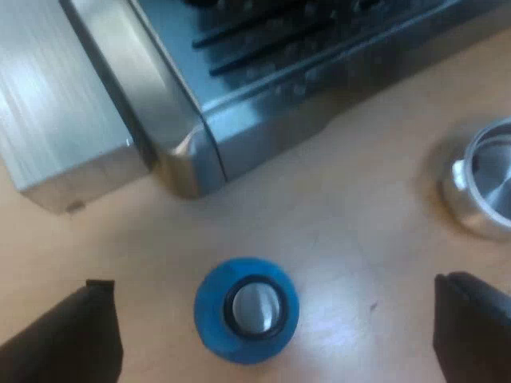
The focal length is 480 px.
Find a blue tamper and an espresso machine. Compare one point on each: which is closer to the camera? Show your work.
Blue tamper: at (247, 306), depth ≈ 17.5 cm
Espresso machine: at (200, 88), depth ≈ 20.6 cm
Compare the depths: 17.5 < 20.6
Closer: blue tamper
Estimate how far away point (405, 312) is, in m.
0.247
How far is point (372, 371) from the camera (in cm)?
23.8
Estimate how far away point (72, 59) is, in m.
0.212
